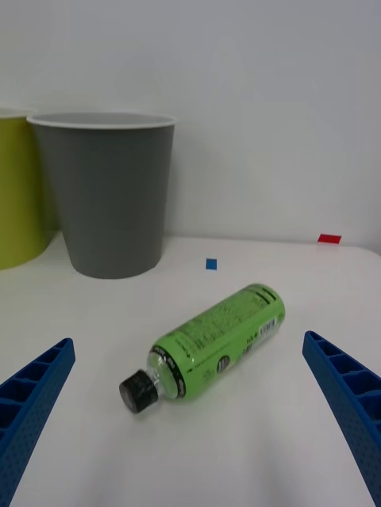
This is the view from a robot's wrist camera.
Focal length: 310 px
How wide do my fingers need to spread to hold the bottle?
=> 6.1 centimeters
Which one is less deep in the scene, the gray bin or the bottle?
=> The bottle
